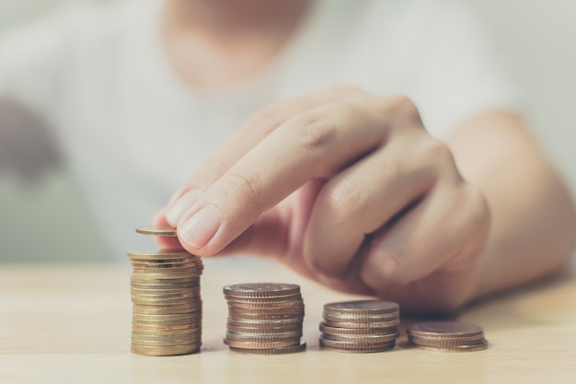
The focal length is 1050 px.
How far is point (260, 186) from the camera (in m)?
0.338
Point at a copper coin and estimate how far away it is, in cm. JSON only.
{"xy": [271, 350], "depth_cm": 33.2}
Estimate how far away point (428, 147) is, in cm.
37.6
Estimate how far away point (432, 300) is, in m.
0.395
